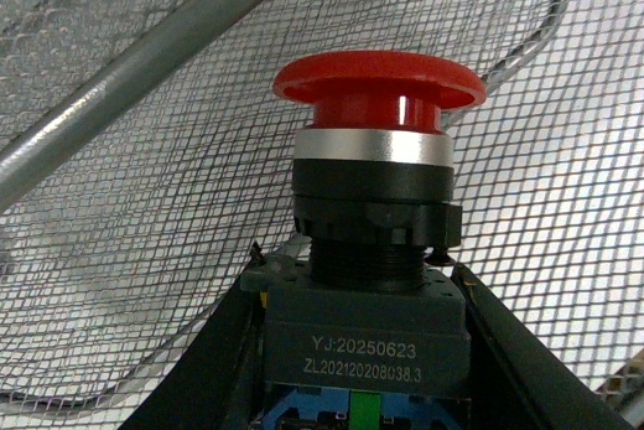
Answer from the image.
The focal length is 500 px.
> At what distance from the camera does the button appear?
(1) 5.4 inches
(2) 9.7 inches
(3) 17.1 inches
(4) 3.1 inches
4
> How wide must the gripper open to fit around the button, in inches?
0.5 inches
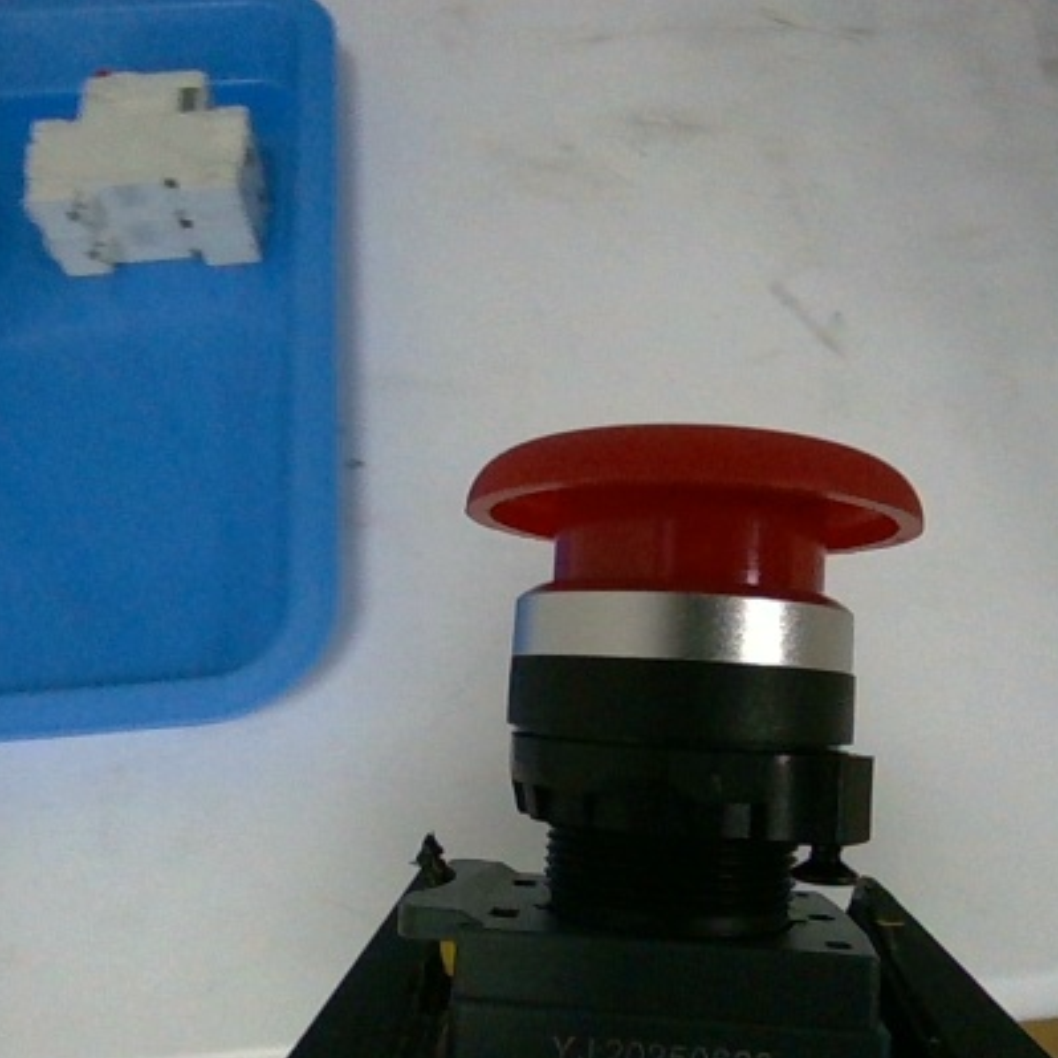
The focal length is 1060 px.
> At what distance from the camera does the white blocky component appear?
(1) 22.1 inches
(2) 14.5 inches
2
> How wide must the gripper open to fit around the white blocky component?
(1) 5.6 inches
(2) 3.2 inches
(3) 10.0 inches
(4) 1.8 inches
2
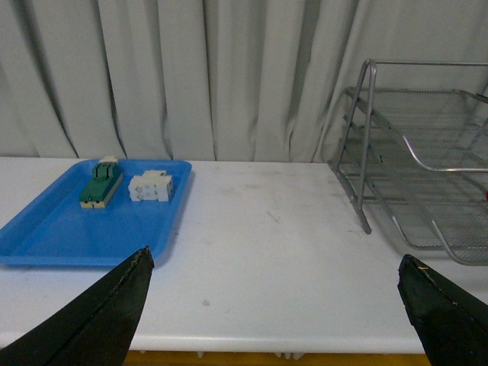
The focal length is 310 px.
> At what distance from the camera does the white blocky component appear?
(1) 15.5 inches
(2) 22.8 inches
2
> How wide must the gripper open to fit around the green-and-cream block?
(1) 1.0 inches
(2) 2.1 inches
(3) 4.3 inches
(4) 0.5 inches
2
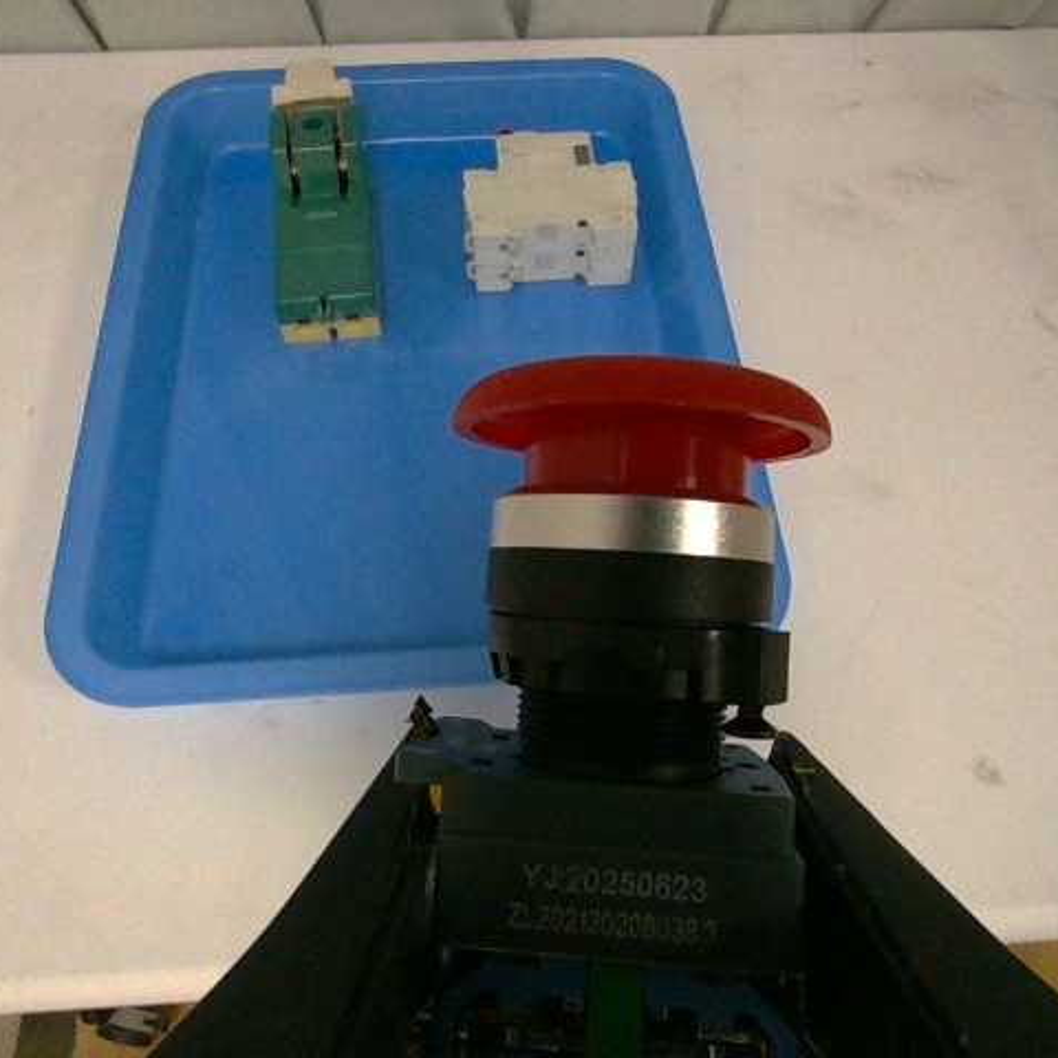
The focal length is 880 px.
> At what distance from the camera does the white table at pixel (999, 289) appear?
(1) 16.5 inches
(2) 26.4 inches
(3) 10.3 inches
1
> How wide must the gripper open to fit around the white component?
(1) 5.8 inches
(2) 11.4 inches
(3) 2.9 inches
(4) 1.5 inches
3
